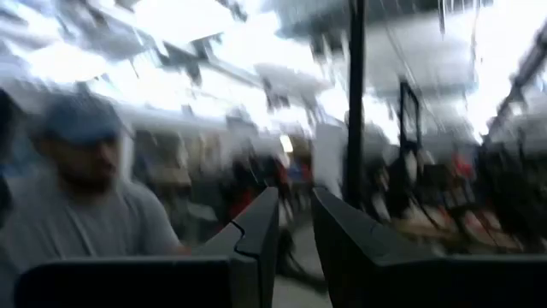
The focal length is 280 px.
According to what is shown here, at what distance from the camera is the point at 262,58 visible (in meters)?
3.284

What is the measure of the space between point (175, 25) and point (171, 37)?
0.135 meters

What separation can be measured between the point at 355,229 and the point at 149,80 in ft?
11.130

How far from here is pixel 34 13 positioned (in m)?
2.506

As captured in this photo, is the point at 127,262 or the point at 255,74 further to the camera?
the point at 255,74

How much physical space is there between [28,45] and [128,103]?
0.929 metres

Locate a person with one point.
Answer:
(85, 189)

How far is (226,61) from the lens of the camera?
331.7 cm

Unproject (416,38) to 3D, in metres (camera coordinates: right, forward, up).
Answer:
(1.522, 2.885, 1.221)

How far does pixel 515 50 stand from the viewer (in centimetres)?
277.0

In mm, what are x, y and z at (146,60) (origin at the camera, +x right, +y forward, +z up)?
(-1395, 3047, 1040)

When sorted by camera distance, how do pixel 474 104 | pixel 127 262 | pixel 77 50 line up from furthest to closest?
pixel 474 104
pixel 77 50
pixel 127 262

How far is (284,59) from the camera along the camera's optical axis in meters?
3.290

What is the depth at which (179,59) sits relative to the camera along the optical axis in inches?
124.05

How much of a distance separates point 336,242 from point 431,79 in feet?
11.721

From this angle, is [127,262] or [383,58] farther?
[383,58]

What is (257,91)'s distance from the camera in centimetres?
353.0

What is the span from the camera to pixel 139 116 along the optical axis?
2888 millimetres
